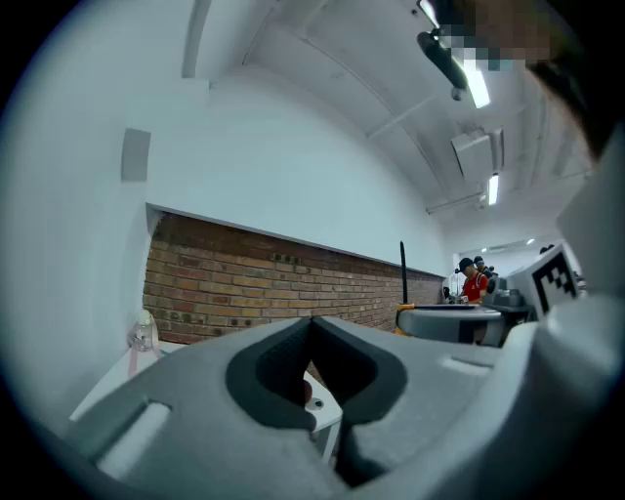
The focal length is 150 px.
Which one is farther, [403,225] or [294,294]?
[403,225]

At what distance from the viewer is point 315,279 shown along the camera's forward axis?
1.05 meters

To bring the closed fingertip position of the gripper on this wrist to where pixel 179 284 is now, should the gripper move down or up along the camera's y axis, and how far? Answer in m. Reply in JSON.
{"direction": "down", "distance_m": 0.138}

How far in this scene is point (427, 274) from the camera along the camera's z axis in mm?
2545

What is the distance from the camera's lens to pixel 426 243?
231.7 centimetres

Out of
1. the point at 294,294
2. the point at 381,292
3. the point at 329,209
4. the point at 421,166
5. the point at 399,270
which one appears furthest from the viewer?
the point at 421,166

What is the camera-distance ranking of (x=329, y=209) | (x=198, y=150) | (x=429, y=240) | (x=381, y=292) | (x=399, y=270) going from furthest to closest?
(x=429, y=240) → (x=399, y=270) → (x=381, y=292) → (x=329, y=209) → (x=198, y=150)

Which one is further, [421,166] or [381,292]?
[421,166]

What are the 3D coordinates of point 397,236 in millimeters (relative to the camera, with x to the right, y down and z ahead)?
(1036, -127, 1616)

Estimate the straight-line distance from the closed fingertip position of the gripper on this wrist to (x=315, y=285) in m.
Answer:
0.96

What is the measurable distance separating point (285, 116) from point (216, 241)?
107.9 cm

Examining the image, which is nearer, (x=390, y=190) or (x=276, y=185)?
(x=276, y=185)

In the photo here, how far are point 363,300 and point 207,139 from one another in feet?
5.58

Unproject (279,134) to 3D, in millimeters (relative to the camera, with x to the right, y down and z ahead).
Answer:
(-223, -804, 884)

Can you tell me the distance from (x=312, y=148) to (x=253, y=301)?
1.17 metres

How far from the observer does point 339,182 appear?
3.763 ft

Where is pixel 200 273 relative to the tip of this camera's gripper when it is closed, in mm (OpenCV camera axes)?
(-590, 87, 555)

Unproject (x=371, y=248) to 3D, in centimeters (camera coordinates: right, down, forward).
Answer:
(53.8, 1.0, 126.1)

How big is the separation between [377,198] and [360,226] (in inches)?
20.15

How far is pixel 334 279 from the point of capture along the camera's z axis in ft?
3.77

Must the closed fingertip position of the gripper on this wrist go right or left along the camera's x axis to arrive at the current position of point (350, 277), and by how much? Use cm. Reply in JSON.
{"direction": "right", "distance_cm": 33.1}

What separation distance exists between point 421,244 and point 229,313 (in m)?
2.72

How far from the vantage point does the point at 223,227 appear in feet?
2.51

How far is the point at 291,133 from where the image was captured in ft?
3.10

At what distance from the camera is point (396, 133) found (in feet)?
5.22

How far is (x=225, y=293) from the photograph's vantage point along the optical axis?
719 millimetres

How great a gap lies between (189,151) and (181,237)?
1.497 feet
